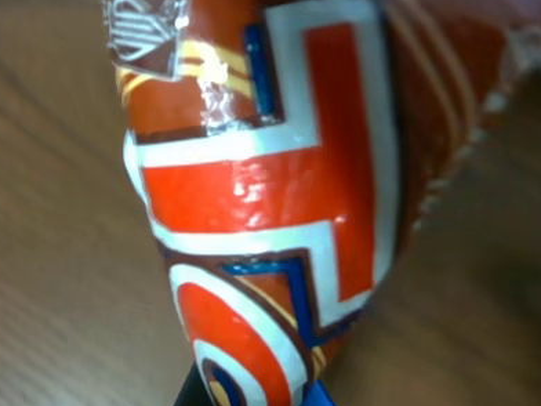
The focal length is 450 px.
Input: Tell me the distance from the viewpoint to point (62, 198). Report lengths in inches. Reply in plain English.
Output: Approximately 8.5 inches.
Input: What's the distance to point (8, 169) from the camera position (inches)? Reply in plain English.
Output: It's 8.6 inches away.
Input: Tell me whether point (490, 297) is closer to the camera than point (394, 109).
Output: nope
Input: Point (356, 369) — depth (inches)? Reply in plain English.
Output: It's about 8.0 inches away.
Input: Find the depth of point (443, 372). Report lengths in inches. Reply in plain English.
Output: That's 8.1 inches.
